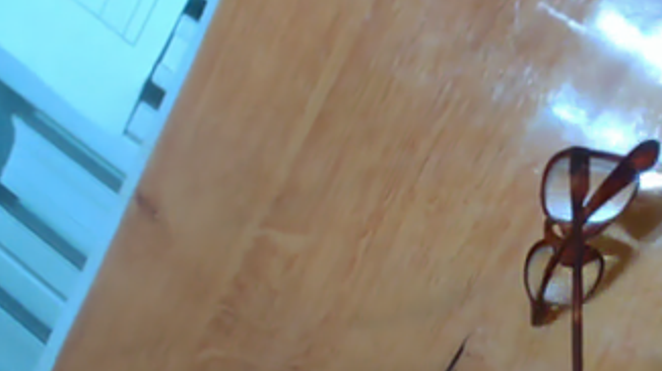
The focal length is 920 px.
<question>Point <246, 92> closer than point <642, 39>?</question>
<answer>No.</answer>
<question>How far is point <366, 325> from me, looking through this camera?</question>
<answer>Around 38 centimeters.</answer>
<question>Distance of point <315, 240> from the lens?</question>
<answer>Depth: 39 centimeters.</answer>
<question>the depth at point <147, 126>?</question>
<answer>Roughly 43 centimeters from the viewpoint.</answer>
